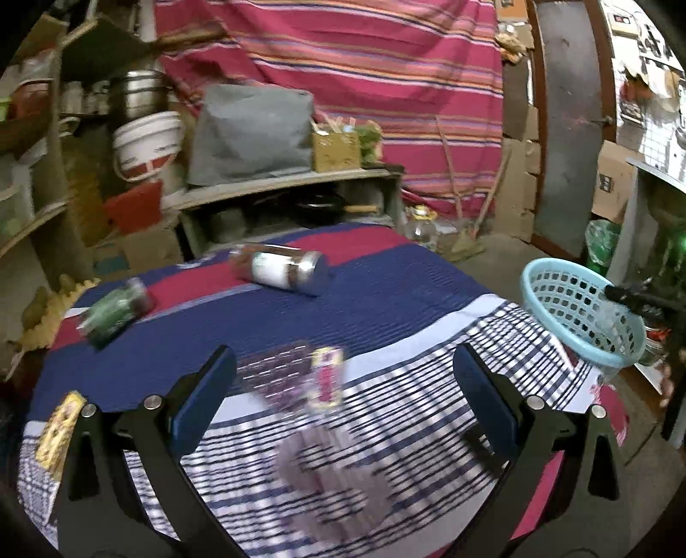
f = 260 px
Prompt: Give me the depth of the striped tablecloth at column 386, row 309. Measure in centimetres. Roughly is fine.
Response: 31

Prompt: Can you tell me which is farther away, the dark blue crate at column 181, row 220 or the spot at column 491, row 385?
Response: not found

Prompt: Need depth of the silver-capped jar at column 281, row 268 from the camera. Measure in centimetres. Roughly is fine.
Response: 34

